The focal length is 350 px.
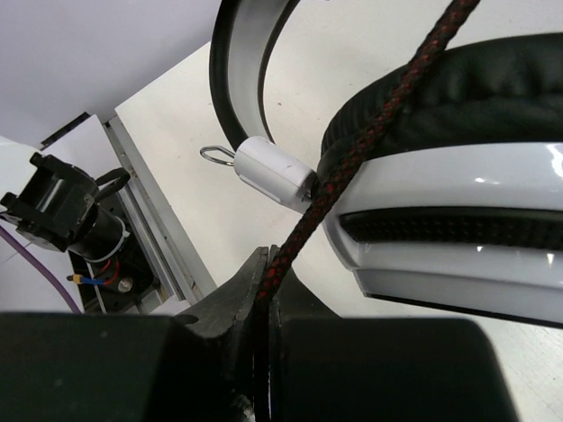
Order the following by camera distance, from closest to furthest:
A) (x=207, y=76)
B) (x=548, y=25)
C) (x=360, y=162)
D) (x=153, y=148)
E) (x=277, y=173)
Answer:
(x=360, y=162), (x=277, y=173), (x=548, y=25), (x=153, y=148), (x=207, y=76)

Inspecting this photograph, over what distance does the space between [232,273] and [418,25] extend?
1.417 feet

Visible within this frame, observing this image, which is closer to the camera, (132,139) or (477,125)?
(477,125)

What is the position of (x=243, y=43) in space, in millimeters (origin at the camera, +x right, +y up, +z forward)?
(-16, 73, 154)

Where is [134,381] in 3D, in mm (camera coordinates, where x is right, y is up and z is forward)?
(-12, -14, 29)

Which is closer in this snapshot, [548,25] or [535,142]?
[535,142]

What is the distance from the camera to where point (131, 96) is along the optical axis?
67.0cm

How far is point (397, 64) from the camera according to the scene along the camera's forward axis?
477mm

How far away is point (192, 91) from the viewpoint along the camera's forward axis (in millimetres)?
590

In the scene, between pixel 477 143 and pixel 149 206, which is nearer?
pixel 477 143

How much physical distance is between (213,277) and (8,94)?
0.475 metres

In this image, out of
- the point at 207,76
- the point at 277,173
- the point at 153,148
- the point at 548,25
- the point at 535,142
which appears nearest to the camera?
the point at 535,142

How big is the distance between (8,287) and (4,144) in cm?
27.5

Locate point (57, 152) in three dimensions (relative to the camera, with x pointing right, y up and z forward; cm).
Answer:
(-39.3, 10.2, 61.6)

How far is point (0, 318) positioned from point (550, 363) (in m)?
0.348

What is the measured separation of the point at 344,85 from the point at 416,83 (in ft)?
1.440

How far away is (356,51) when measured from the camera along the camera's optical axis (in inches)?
20.27

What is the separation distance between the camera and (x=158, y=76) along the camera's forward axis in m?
0.673

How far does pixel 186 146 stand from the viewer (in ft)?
1.719

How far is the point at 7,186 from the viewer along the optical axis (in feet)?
1.041

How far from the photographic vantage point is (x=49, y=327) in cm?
3.2

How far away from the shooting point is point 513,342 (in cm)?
28.0
